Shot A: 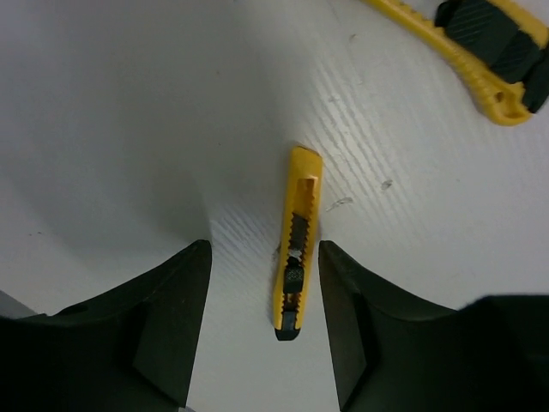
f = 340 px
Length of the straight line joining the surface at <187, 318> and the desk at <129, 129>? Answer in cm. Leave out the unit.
7.2
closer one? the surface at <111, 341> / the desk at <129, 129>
surface at <111, 341>
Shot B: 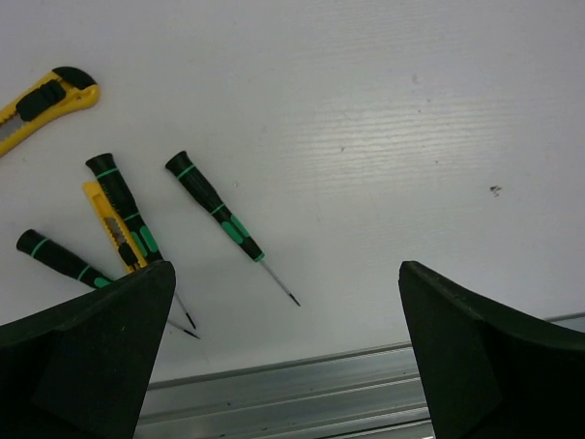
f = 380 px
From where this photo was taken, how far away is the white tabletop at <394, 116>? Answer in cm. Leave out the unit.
28.7
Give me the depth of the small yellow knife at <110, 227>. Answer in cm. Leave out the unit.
27.7
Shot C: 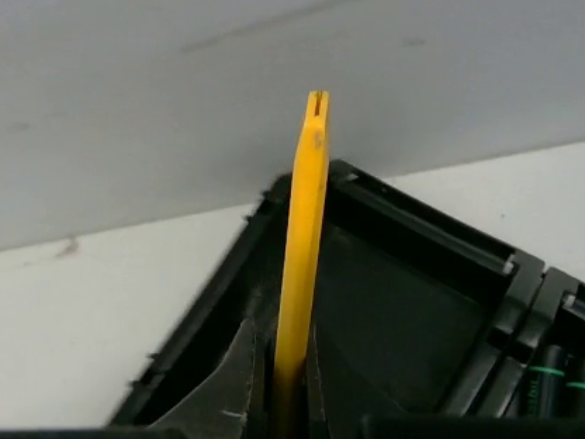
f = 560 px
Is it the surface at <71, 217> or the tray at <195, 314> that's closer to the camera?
tray at <195, 314>
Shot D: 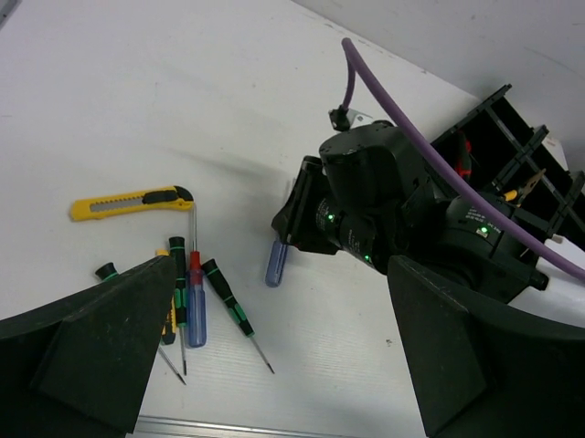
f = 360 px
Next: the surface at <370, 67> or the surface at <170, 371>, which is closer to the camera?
surface at <170, 371>
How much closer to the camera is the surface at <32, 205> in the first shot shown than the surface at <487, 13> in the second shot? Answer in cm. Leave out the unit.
15.0
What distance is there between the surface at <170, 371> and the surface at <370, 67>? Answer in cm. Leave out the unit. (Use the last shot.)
61.7
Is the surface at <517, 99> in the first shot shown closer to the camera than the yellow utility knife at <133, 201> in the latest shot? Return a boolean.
True
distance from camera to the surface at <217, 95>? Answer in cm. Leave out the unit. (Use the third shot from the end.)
27.8
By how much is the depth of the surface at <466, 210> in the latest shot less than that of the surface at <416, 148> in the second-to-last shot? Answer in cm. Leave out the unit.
5.7
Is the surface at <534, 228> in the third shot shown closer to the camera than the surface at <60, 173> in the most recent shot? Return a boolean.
True
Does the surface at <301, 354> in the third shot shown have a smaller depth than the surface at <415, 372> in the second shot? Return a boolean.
True
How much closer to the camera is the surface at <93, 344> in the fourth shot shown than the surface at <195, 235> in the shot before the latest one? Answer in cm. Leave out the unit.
25.4
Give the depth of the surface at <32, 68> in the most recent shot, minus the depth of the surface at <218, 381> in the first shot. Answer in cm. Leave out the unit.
21.1
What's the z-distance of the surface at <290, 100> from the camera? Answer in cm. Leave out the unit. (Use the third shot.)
25.8
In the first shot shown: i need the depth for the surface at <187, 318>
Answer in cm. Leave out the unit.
11.6
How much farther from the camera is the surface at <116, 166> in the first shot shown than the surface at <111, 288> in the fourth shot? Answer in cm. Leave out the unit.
2.4
